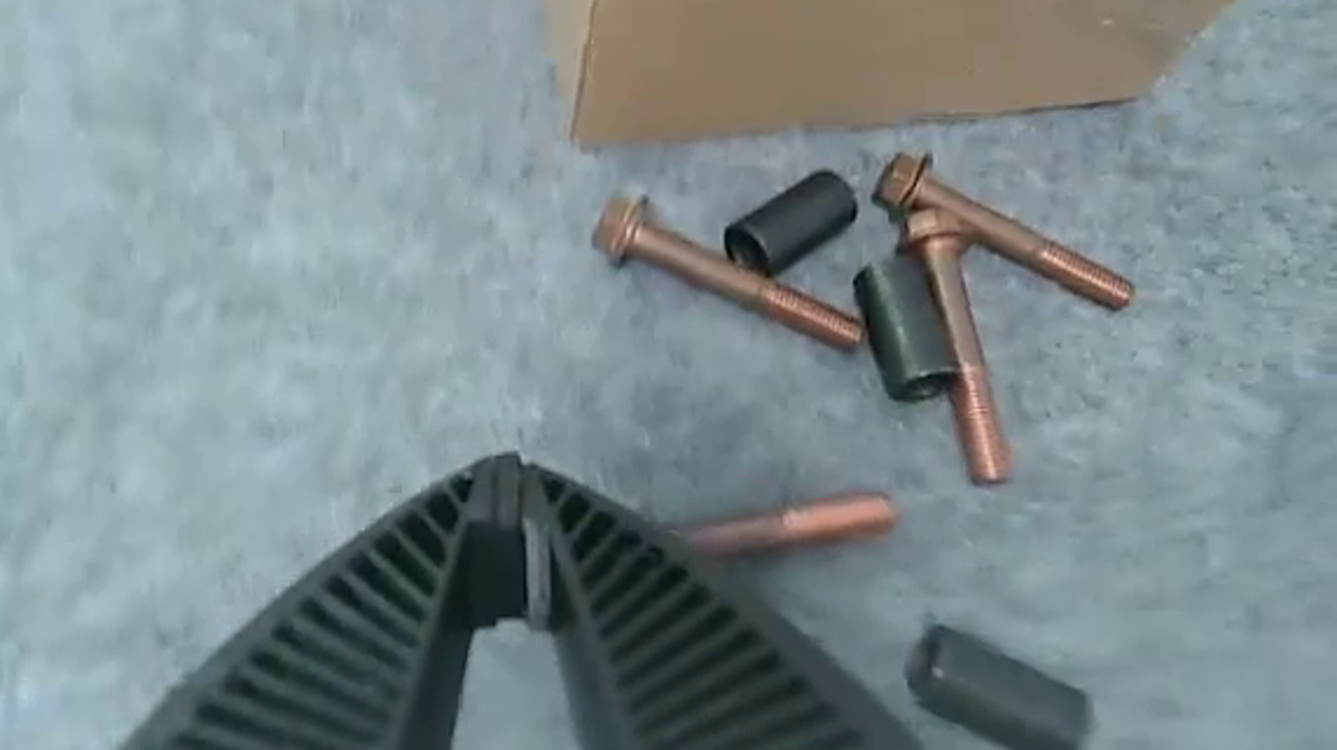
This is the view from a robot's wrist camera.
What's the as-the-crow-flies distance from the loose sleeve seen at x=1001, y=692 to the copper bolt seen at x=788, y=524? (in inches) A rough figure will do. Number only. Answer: 2
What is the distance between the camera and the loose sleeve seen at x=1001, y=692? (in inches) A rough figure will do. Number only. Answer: 9
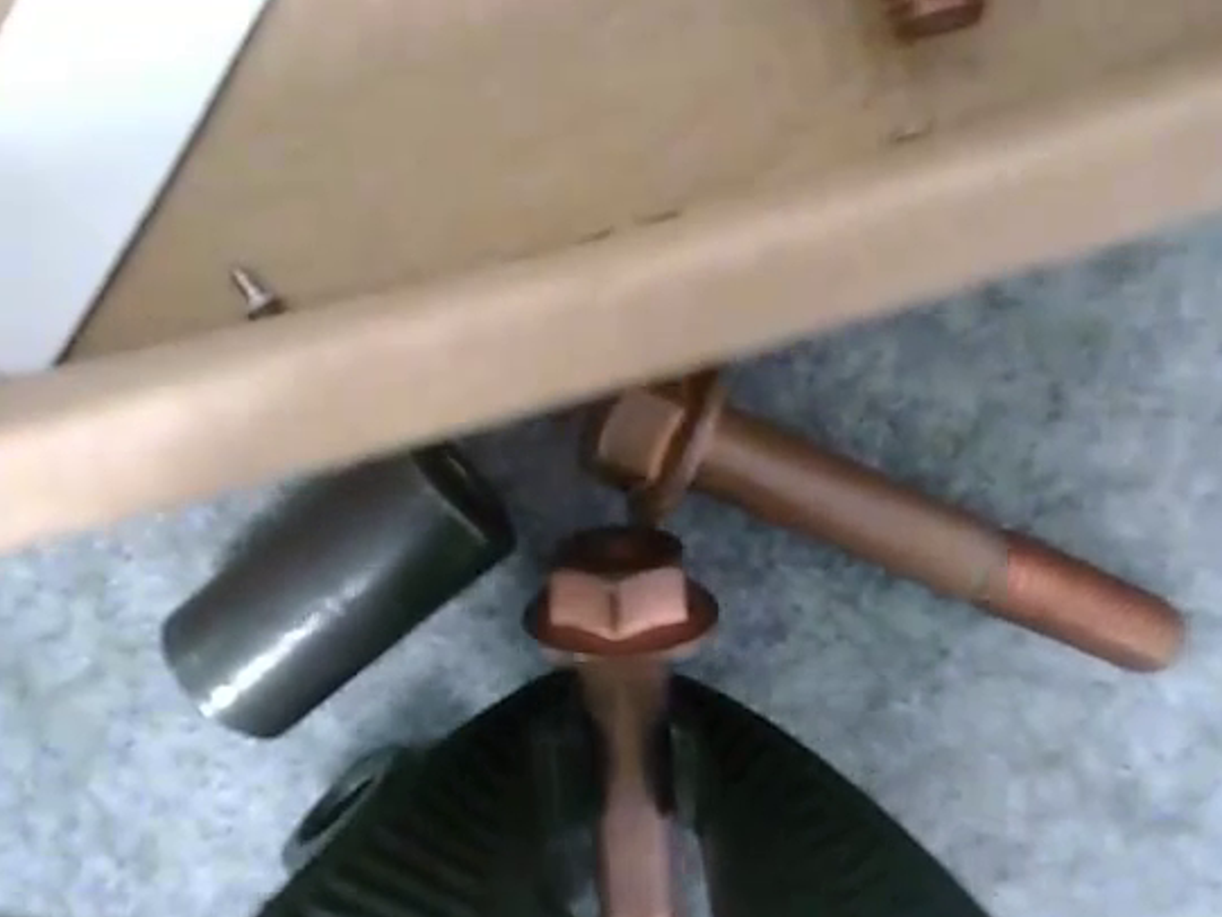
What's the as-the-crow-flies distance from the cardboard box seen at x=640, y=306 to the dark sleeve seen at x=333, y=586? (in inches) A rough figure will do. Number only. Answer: 3
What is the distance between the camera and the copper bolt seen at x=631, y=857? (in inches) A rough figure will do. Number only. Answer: 5
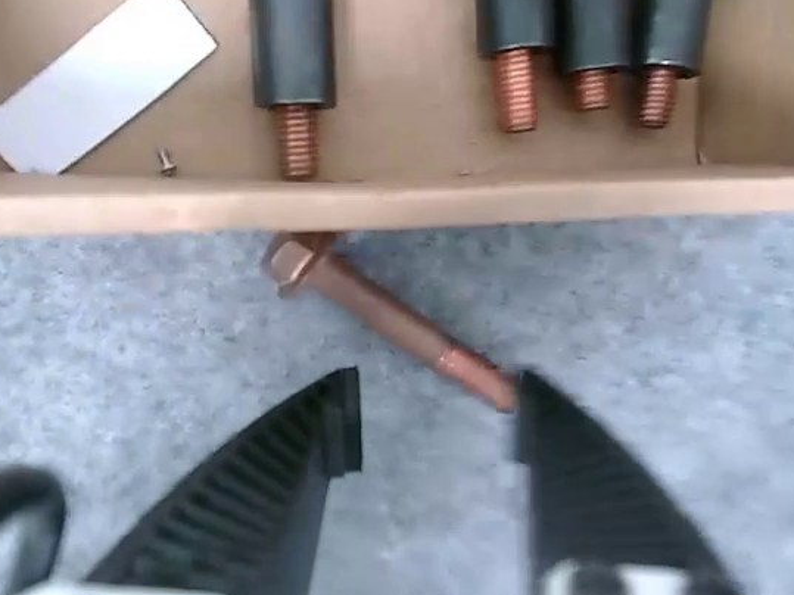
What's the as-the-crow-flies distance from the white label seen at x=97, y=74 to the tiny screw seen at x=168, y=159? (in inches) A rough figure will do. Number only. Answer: 1
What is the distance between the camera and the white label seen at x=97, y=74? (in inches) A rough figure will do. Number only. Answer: 6
